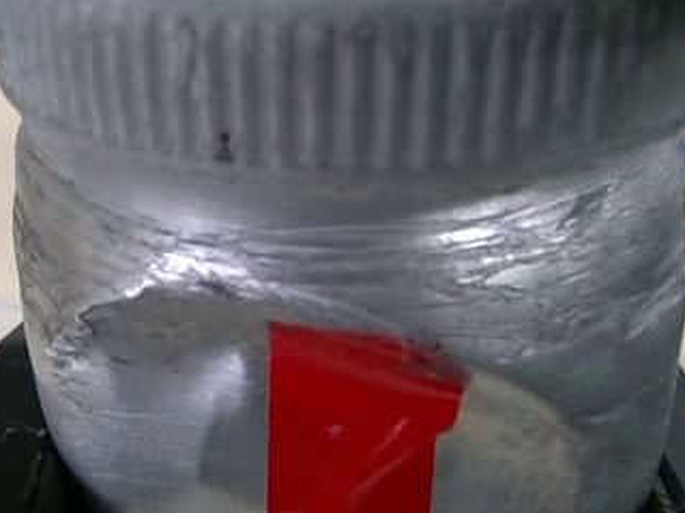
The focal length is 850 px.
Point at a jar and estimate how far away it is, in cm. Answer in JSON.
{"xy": [327, 430], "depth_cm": 5.6}
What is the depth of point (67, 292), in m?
0.060
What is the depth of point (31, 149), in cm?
6.1
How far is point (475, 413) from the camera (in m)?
0.055
